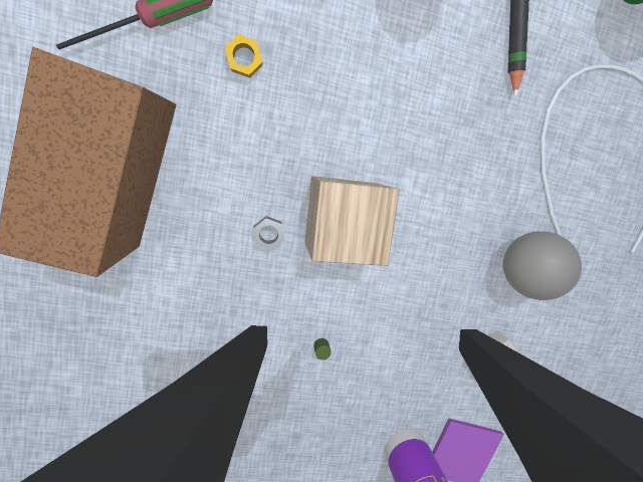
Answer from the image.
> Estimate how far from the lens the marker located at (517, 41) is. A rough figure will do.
32 cm
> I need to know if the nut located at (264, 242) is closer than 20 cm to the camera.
no
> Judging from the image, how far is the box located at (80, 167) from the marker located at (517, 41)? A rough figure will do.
35 cm
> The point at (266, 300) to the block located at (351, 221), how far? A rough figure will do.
13 cm
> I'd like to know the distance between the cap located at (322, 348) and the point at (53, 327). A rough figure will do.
24 cm
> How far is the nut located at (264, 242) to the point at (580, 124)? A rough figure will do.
33 cm
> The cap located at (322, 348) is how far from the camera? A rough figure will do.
36 cm
